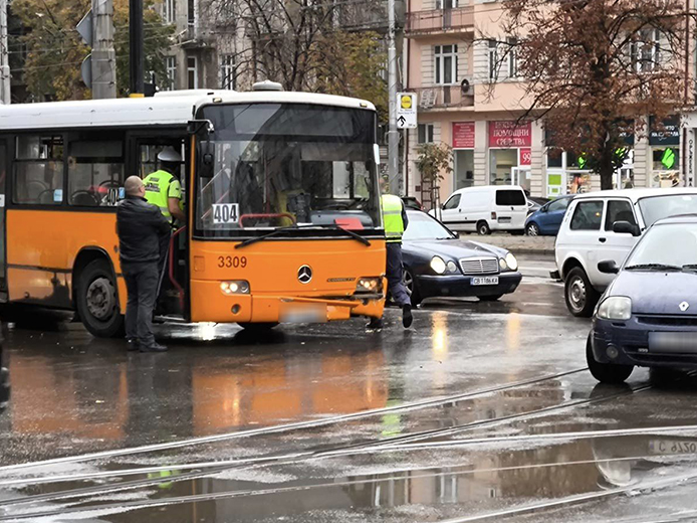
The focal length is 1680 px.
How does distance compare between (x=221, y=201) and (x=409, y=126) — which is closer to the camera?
(x=221, y=201)

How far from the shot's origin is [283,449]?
1144cm

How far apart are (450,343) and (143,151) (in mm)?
4128

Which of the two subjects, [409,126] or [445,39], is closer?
[409,126]

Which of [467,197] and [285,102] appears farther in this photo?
[467,197]

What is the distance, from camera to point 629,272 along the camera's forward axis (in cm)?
1509

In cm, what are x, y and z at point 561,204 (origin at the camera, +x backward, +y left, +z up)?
(-5496, -698, 186)

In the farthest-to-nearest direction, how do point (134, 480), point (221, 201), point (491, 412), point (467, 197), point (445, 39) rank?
point (445, 39) → point (467, 197) → point (221, 201) → point (491, 412) → point (134, 480)

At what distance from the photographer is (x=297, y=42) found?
54.8 meters

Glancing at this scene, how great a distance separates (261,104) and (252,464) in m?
8.44

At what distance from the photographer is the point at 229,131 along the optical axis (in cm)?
1846

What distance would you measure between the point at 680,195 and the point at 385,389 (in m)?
8.73

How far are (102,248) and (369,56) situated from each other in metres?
42.0

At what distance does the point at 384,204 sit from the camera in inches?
800

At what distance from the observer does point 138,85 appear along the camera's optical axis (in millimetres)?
24556

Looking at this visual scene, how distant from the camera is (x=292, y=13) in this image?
64.0 metres

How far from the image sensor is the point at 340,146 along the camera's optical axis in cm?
1916

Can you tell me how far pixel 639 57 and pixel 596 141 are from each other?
16.0 feet

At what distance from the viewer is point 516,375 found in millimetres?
15581

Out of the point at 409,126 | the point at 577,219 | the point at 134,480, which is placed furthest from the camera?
the point at 409,126

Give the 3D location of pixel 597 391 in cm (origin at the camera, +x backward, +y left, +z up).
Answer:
(-1439, -213, -111)

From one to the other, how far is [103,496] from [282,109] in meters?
9.62

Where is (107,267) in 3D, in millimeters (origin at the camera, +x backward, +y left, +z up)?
(-19705, 2837, -65)
